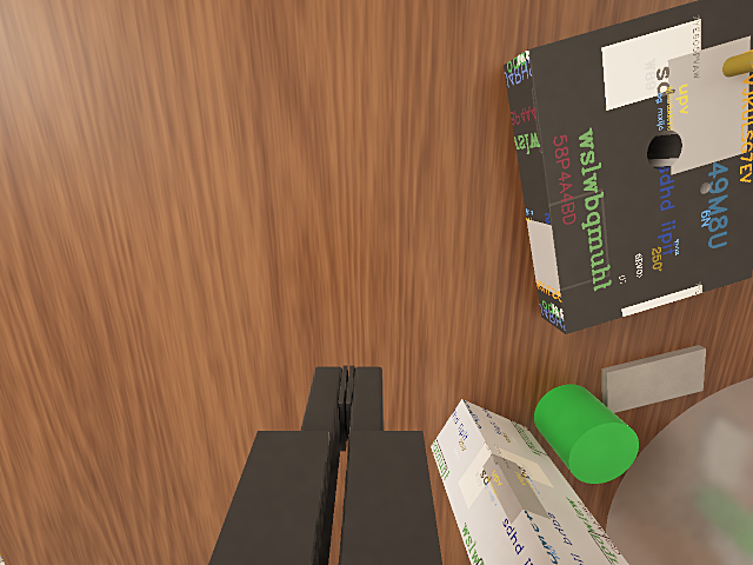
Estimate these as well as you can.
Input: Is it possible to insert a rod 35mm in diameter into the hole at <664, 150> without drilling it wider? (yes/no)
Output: No
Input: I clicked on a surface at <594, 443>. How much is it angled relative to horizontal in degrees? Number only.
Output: 0
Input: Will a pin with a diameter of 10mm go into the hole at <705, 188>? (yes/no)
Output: No
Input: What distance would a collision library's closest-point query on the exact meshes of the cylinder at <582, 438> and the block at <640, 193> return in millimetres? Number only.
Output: 54
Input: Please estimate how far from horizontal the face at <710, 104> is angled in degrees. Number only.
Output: 0
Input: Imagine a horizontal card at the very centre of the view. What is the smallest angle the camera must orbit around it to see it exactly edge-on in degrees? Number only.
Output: 72
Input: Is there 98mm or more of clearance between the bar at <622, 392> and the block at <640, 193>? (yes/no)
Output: No
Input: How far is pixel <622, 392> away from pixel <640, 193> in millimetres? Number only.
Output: 137
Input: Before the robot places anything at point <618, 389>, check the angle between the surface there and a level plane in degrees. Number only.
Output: 0
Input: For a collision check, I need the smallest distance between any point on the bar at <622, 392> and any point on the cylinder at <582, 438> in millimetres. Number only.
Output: 6
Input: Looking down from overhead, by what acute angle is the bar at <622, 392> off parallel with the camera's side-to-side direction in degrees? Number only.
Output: 12
